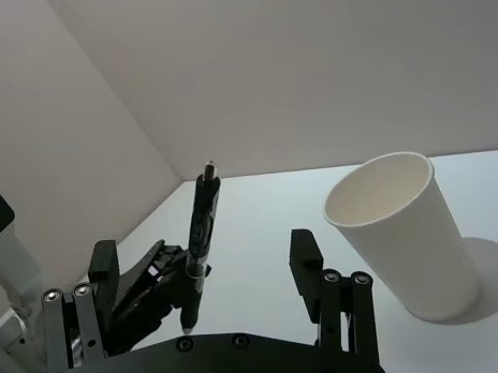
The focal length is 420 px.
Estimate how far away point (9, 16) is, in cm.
85.2
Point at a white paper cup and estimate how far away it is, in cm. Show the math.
Pixel: (436, 284)
Edge pixels: (375, 271), (447, 207)
Size in the image = sqrt((447 - 375)**2 + (271 - 207)**2) = 96 px
Actual size ~ 7.2 cm
Distance = focal length * actual size / size in the image = 420 * 7.2 / 96 = 31.5 cm
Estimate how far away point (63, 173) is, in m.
0.88
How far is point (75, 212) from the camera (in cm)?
88.6
